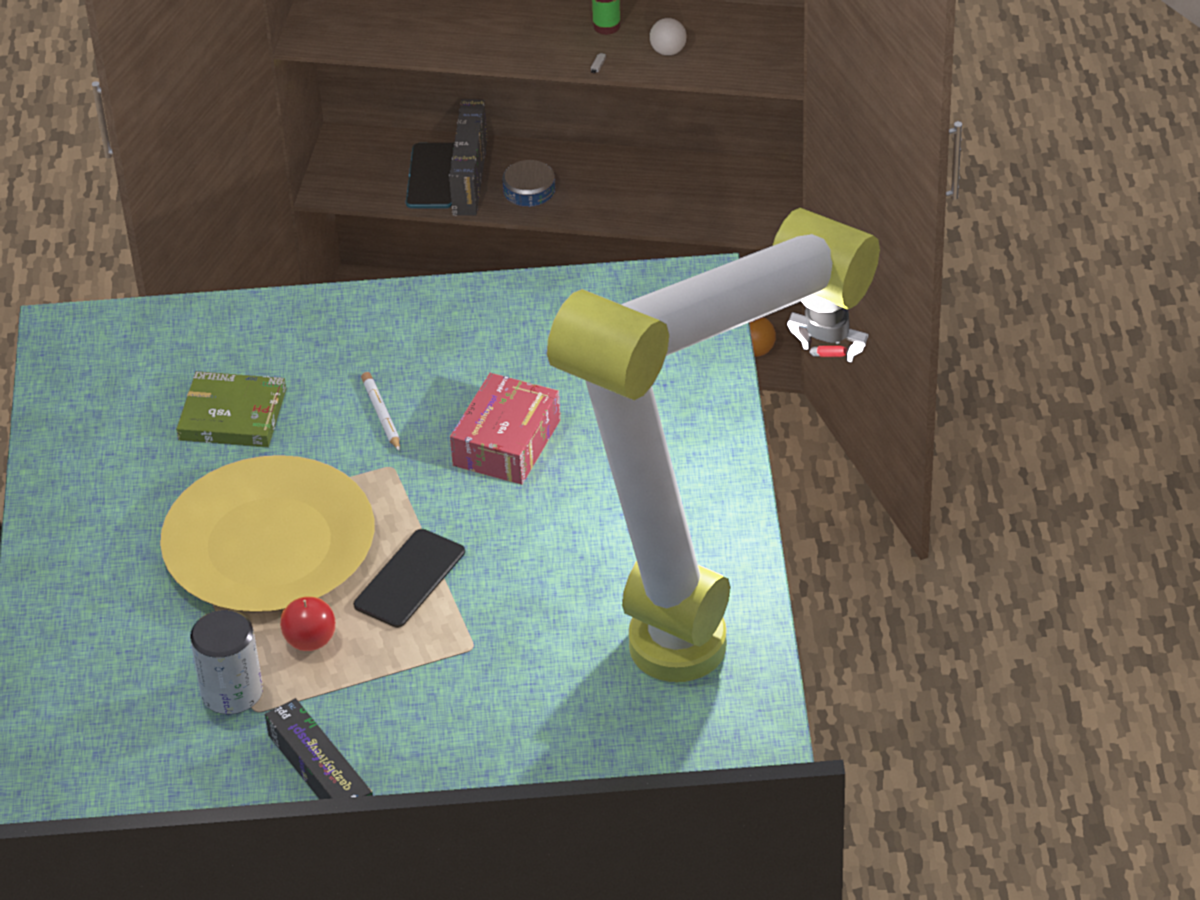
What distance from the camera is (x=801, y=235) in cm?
378.8

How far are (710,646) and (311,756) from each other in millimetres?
489

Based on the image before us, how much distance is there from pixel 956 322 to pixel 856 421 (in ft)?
1.332

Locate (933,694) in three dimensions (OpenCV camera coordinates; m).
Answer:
(0.509, 0.373, 5.051)

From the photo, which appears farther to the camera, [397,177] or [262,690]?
[397,177]

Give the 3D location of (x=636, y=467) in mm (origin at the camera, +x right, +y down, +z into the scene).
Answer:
(40, 19, 3605)

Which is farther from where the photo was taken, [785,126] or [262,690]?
[785,126]

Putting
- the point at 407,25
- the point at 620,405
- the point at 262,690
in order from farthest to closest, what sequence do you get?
1. the point at 407,25
2. the point at 262,690
3. the point at 620,405

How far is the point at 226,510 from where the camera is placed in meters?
4.139

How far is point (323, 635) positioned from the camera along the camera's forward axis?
12.934 feet

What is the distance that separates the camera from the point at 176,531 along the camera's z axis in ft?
13.450

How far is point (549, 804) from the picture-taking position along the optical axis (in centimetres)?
354.6

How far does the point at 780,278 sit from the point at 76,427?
1.064 meters

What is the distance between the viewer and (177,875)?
3589mm

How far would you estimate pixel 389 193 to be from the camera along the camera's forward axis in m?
5.432

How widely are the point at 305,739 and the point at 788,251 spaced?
0.793 m

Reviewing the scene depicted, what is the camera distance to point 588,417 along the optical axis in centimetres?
424.3
